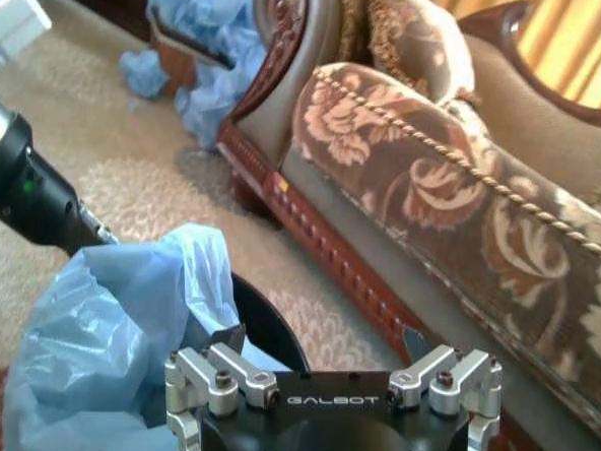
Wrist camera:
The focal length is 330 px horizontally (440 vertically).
Of the spot at pixel (534,212) and the spot at pixel (230,198), the camera is farther from the spot at pixel (230,198).
As for the spot at pixel (483,45) and the spot at pixel (267,394), the farther away is the spot at pixel (483,45).
Measured from the camera, the spot at pixel (291,73) is 90.1 cm away.
